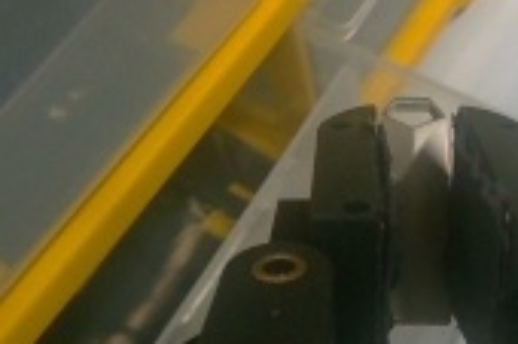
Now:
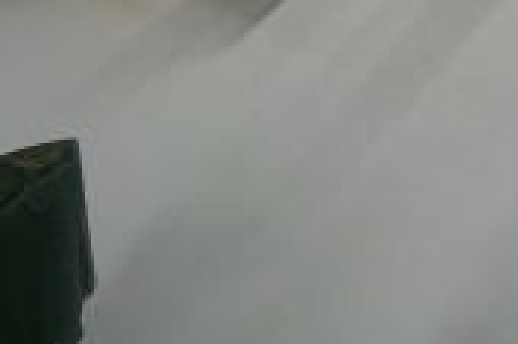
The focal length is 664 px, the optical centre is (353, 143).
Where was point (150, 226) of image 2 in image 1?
out of view
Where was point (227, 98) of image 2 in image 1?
out of view
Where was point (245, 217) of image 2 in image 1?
out of view
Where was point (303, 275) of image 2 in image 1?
out of view
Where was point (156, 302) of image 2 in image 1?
out of view
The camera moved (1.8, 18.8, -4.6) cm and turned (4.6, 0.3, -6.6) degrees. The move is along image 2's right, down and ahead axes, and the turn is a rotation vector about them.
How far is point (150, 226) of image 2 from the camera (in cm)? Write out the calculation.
Match in image 1: out of view, so can't triangulate
Estimated depth ≈ 19.5 cm
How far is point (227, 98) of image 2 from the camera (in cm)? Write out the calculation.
Match in image 1: out of view, so can't triangulate
Estimated depth ≈ 22.2 cm
